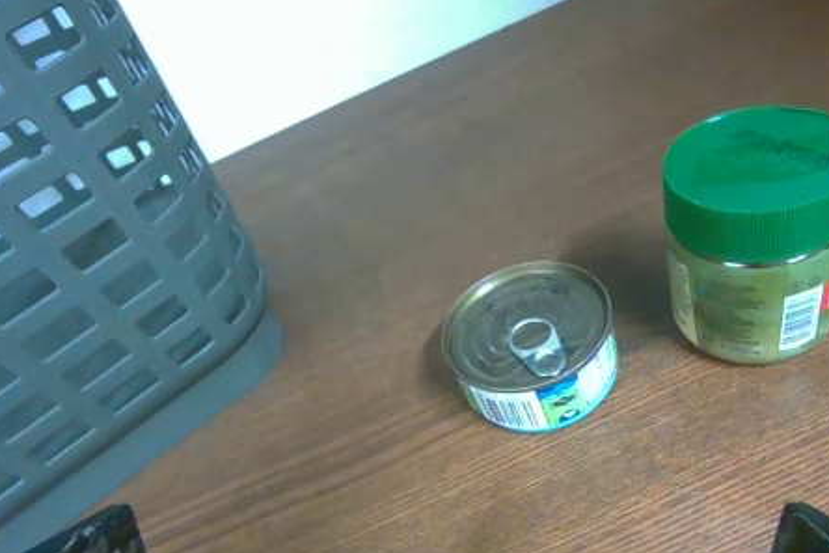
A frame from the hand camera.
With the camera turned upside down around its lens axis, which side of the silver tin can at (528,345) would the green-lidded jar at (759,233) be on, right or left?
Left.

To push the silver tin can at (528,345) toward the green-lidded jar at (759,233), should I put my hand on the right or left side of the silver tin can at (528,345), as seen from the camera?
Left.

